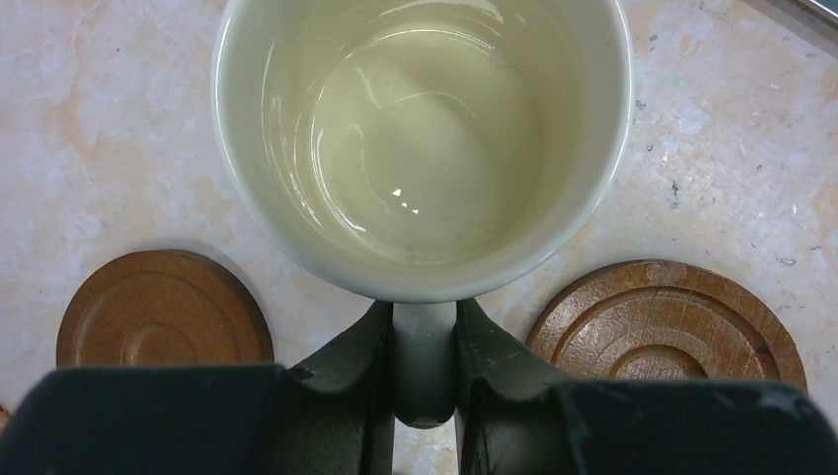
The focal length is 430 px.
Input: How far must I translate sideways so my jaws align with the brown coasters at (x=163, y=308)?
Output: 12.6 centimeters left
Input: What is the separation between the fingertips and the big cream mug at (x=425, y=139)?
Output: around 5.5 centimeters
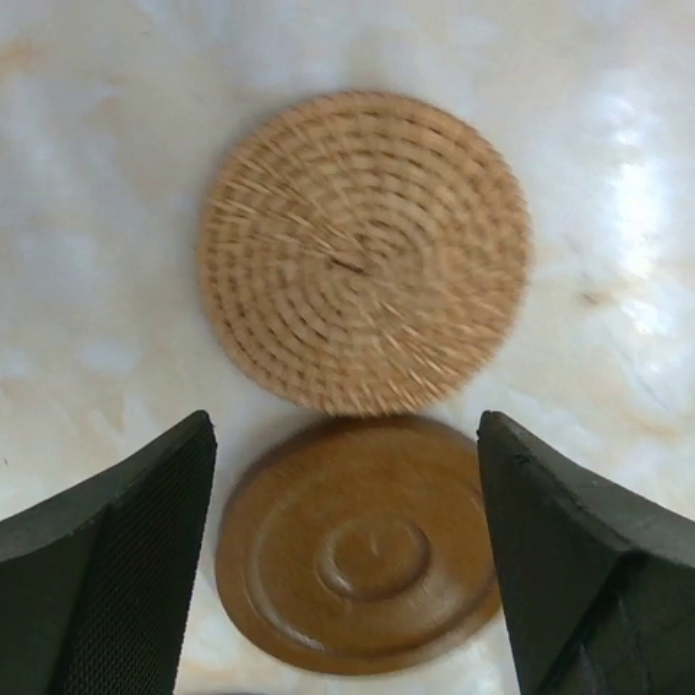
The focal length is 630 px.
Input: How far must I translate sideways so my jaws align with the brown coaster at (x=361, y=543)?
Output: 0.5 centimeters right
